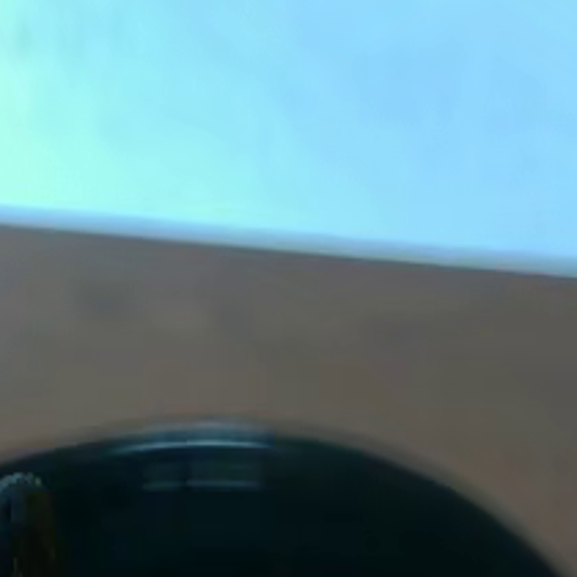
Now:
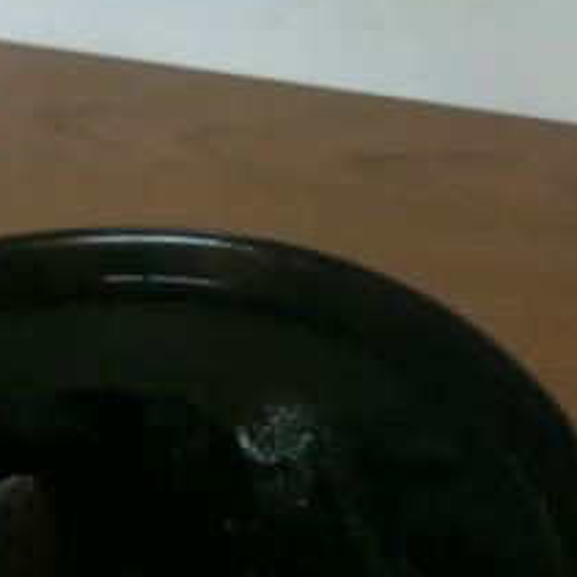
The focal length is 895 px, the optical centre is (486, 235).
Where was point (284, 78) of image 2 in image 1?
[310, 247]
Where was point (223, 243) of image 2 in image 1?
[257, 444]
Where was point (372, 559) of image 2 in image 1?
out of view
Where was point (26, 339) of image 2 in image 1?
[74, 550]
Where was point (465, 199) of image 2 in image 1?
[487, 366]
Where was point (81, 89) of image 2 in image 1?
[119, 272]
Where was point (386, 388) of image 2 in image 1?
out of view
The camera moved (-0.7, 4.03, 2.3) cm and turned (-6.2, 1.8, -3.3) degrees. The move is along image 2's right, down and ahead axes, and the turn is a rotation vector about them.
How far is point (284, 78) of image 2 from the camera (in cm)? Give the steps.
In image 1: (310, 247)
Lens distortion: small
Corrected for the turn = (310, 247) rotated by (6.2, -1.8, 3.3) degrees = (282, 139)
Shift in y = 139 - 78 = 61 px
Pixels from centre = 139 - 235 = -96 px
Depth = (focal length * move down - pixels from centre * move ahead) / shift = (895 * 4.03 - (-96) * 2.3) / 61 = (3606.85 - (-220.8)) / 61 = 3827.65 / 61 = 62.7 cm
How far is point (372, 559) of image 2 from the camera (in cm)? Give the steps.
In image 1: out of view, so can't triangulate
Estimated depth ~ 28.8 cm
